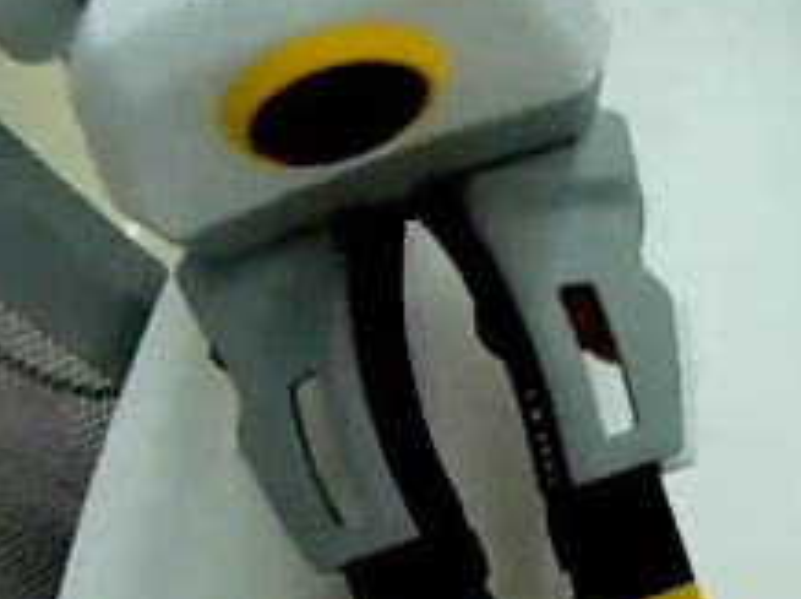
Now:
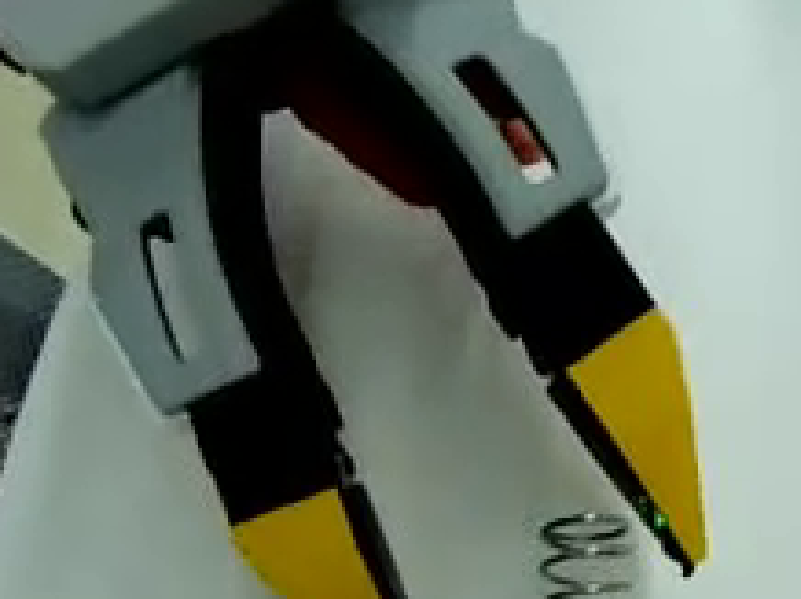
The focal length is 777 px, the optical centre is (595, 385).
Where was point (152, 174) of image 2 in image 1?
moved
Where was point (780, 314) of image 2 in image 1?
out of view
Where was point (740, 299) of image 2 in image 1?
[784, 306]
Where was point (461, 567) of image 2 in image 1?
hidden
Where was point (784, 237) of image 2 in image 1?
out of view
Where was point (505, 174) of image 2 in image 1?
moved
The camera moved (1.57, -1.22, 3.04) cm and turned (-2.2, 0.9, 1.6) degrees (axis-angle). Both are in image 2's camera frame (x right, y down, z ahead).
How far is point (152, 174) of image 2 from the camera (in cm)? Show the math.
Match in image 1: it moved, so can't triangulate
Depth ≈ 11.6 cm
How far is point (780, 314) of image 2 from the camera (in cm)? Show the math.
Match in image 1: out of view, so can't triangulate
Depth ≈ 21.2 cm
